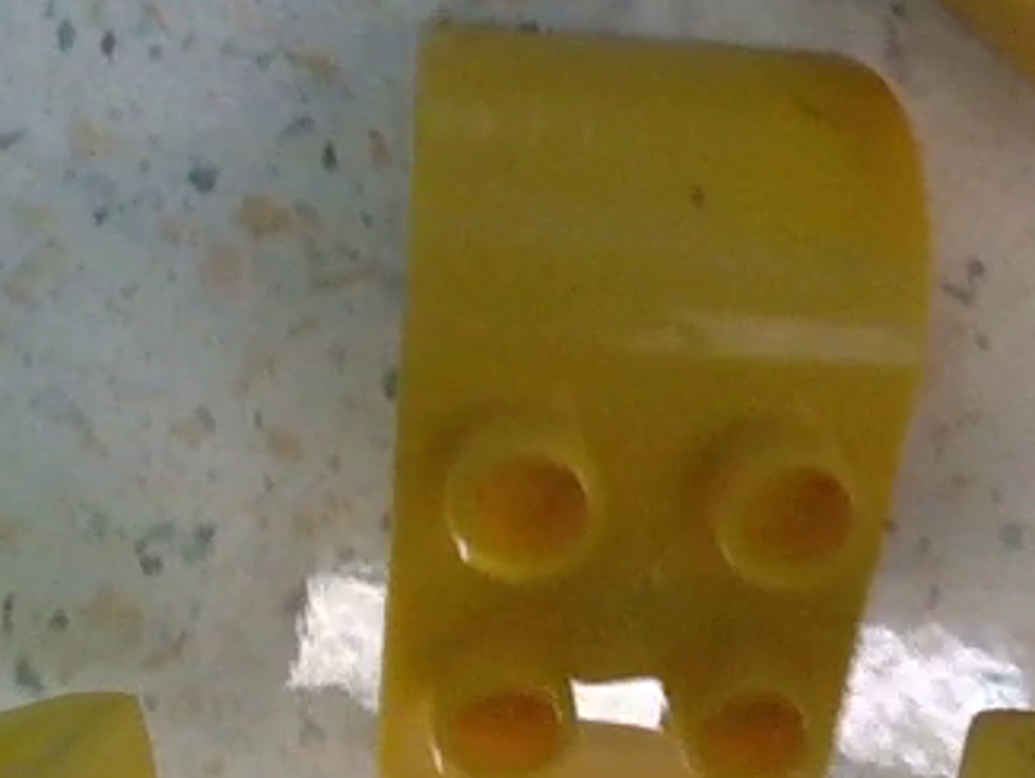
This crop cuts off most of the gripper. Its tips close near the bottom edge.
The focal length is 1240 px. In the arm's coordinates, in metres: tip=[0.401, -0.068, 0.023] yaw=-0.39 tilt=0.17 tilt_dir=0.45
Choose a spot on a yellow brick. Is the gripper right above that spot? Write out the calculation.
Yellow brick: pixel (649, 477)
Spot straight below the gripper: (553, 769)
Error right in the picture ≈ 0.004 m
Error up in the picture ≈ 0.029 m
Picture right, in the arm's axes = (cos(yaw), sin(yaw)) = (cos(-0.39), sin(-0.39)) = (0.925, -0.380)
Picture up, in the arm's axes = (-sin(yaw), cos(yaw)) = (0.380, 0.925)
Move = error right × picture right + error up × picture up = 0.004 × (0.925, -0.380) + 0.029 × (0.380, 0.925) = (0.015, 0.025) m
New position = tip + move = (0.401, -0.068) + (0.015, 0.025) = (0.416, -0.043) m
Length of the move = √(0.015² + 0.025²) = 0.029 m
Lined up (within 0.02 m)? 0.029 ≥ 0.02, so no
